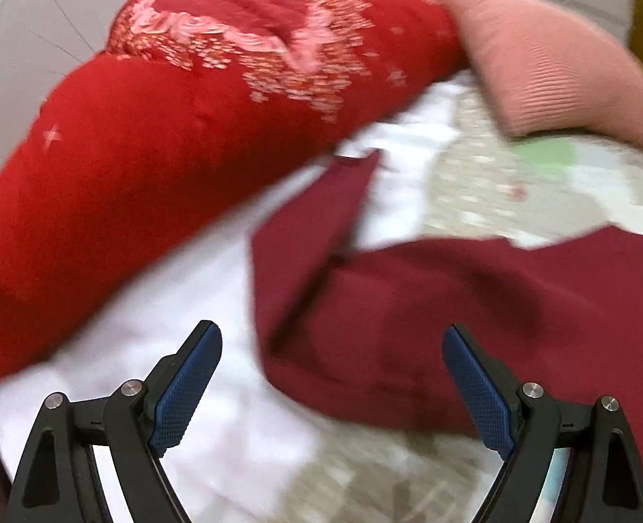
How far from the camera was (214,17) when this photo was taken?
21.2cm

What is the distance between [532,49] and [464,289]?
33.5cm

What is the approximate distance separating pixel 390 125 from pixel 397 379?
287 mm

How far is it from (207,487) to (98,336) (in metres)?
0.148

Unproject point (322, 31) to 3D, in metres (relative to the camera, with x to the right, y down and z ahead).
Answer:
(-0.001, -0.245, 0.261)

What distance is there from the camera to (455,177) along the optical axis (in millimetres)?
261

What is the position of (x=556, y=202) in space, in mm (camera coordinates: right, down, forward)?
(228, -55, 231)

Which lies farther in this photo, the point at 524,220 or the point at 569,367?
the point at 524,220

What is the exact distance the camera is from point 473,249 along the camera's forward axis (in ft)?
0.557

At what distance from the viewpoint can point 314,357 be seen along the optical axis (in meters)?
0.168

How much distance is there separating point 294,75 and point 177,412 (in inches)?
10.32

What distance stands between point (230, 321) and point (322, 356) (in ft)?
0.242

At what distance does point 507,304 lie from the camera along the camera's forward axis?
0.155 meters

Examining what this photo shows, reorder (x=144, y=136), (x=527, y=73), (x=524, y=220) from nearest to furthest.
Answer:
(x=144, y=136) → (x=524, y=220) → (x=527, y=73)

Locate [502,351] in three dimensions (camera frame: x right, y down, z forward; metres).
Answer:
(0.102, 0.052, 0.148)

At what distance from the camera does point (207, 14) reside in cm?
21.2

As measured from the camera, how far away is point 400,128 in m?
0.324

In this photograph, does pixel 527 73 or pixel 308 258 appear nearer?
pixel 308 258

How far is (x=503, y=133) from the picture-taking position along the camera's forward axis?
0.973 ft

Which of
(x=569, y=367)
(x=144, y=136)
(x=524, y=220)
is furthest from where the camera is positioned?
(x=524, y=220)

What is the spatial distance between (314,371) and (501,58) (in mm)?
410

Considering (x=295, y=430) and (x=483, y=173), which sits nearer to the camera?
(x=295, y=430)

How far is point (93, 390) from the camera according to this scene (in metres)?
0.165
